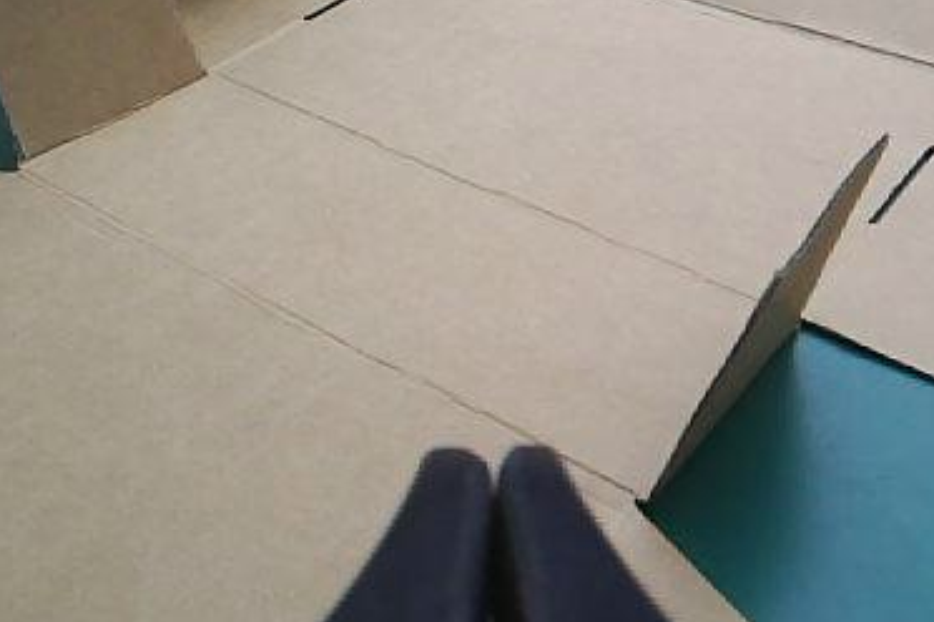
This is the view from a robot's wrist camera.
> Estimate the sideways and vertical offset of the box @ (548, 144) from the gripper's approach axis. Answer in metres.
Right: 0.028 m, then down: 0.075 m.
